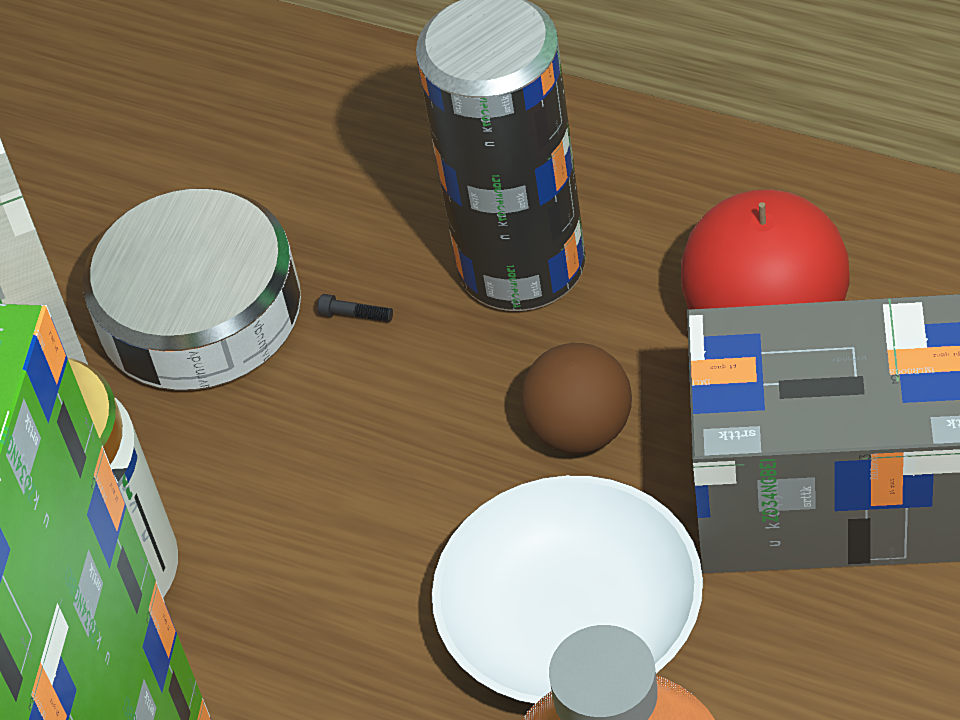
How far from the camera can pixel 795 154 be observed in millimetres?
1070

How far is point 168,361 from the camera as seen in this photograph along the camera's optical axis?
1010 mm

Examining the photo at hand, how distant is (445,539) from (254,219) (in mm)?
162

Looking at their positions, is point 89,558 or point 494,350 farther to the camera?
point 494,350

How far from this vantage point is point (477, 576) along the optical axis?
0.95 meters

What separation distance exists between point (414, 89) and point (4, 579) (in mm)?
510

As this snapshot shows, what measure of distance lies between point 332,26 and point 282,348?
0.604 feet

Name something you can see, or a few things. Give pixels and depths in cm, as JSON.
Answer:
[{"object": "bowl", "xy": [562, 578], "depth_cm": 94.9}, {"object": "bolt", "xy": [352, 309], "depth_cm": 103.7}]

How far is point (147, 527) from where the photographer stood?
0.93 metres

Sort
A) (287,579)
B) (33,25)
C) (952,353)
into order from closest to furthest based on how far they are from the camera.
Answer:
(952,353)
(287,579)
(33,25)

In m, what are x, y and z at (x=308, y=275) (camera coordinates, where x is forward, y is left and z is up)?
(1.060, 0.071, 0.035)

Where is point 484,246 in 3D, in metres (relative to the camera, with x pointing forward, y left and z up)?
(1.002, -0.002, 0.045)

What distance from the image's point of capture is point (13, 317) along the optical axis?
66.8 cm

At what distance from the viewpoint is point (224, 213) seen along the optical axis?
3.410 feet

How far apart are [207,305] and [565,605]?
192 mm

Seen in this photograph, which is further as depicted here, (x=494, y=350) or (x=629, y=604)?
(x=494, y=350)

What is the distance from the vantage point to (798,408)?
89.7cm

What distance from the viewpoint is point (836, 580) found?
94.0cm
